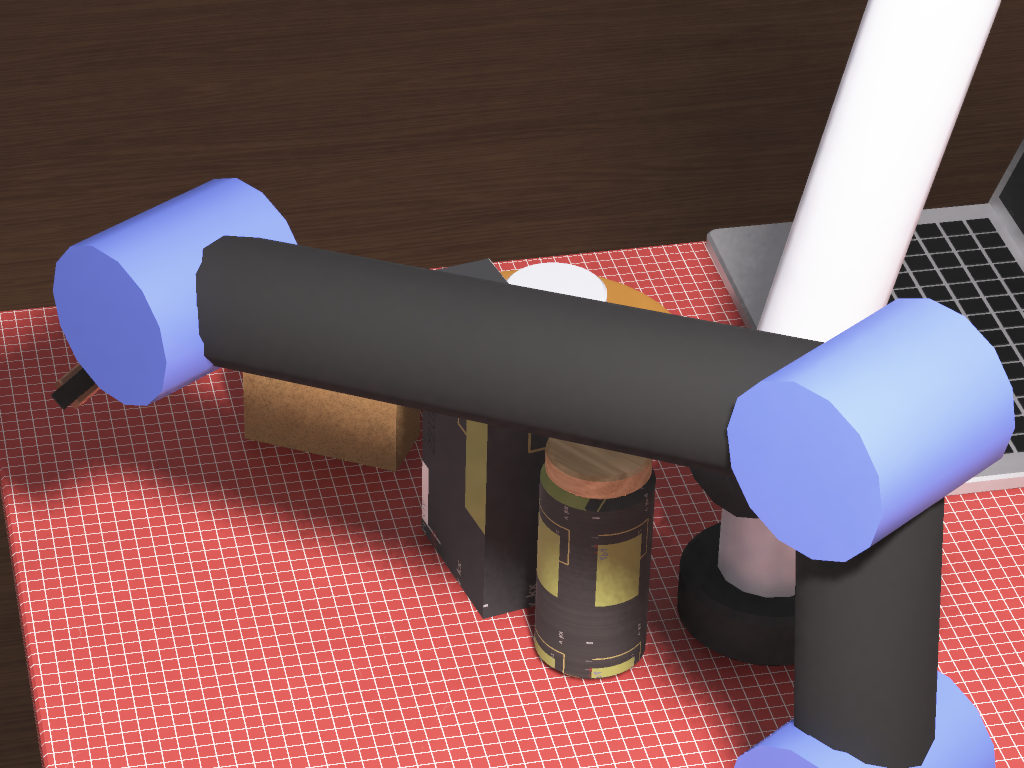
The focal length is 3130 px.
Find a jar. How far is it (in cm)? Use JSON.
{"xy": [593, 559], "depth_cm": 168.5}
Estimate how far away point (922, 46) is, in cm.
149.3
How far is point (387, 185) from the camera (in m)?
3.916
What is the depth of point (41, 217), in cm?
383.4
